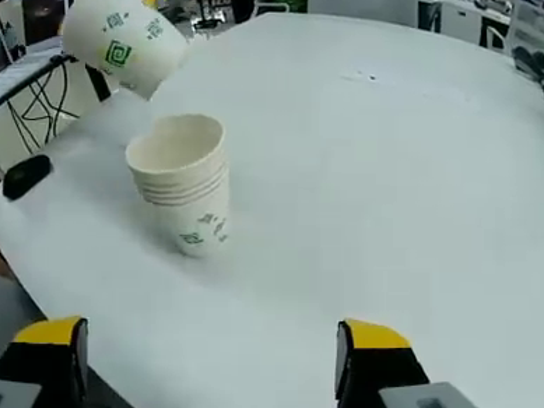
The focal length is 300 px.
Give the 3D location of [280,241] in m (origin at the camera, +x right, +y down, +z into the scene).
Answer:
(0.008, 0.035, 0.274)

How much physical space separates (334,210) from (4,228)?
429mm

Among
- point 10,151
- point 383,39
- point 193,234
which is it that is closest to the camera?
point 193,234

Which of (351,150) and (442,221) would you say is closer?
(442,221)

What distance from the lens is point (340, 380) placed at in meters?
0.087

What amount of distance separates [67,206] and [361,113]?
1.441 feet

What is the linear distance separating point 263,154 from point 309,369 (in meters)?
0.256

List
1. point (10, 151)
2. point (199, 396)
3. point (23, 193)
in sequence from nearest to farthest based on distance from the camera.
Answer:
point (199, 396)
point (23, 193)
point (10, 151)

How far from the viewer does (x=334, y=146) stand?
1.217 ft

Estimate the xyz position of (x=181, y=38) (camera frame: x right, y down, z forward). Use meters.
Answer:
(-0.060, -0.117, 0.176)

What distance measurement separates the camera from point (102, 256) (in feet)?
0.854

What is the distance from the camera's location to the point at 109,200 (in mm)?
317

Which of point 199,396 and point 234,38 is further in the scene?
point 234,38

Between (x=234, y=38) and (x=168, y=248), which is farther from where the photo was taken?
(x=234, y=38)

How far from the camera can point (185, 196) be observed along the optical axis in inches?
7.96

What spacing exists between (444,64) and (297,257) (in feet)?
2.144

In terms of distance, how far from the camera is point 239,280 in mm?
247

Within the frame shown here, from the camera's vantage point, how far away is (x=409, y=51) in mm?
649

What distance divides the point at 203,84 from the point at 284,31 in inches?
17.39

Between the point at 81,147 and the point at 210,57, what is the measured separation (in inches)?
16.06

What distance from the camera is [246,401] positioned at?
176 mm

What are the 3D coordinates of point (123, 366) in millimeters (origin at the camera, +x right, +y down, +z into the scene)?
(-109, 134, 187)

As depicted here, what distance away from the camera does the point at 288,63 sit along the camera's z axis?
1.916 ft
